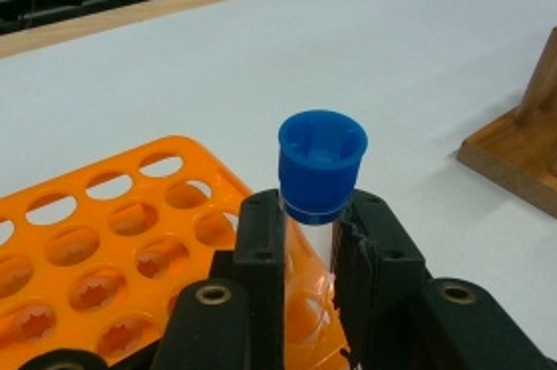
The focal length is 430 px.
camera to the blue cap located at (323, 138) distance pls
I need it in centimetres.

7.2cm.

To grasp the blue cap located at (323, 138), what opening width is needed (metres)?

0.013m.

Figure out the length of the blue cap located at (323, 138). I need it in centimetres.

1.9cm.

